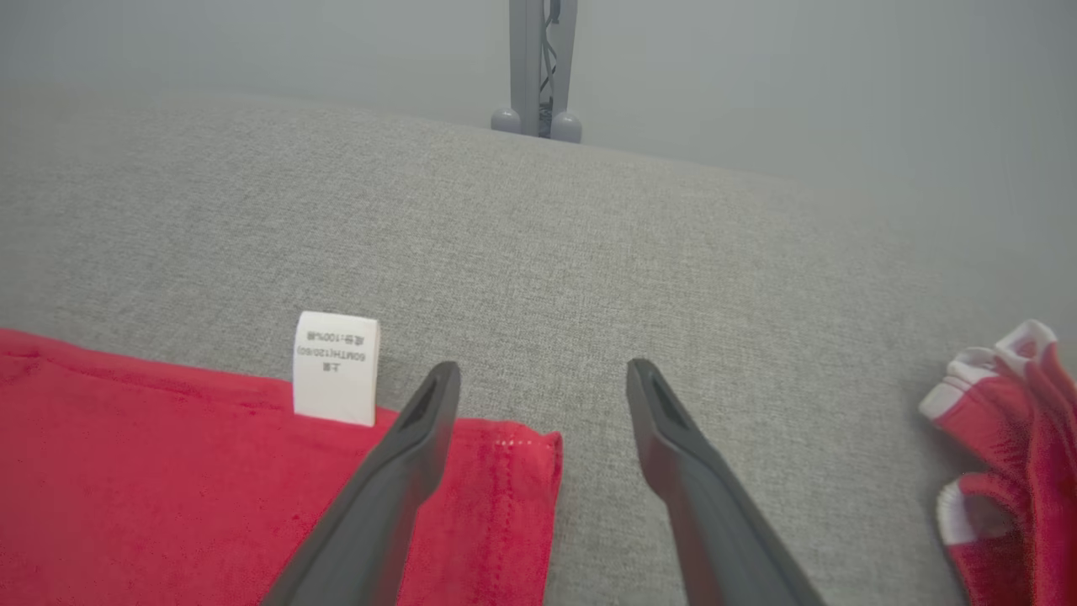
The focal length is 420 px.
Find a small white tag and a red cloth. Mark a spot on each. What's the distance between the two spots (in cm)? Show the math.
Small white tag: at (334, 356), depth ≈ 11.8 cm
Red cloth: at (170, 476), depth ≈ 11.5 cm
Difference in the image plane ≈ 5.9 cm
Depth difference = 11.8 - 11.5 = 0.3 cm
Total distance = √(difference in the image plane² + depth difference²) = √(5.9² + 0.3²) = 5.9 cm
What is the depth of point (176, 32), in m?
0.522
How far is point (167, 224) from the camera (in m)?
0.185
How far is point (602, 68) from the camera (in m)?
0.485
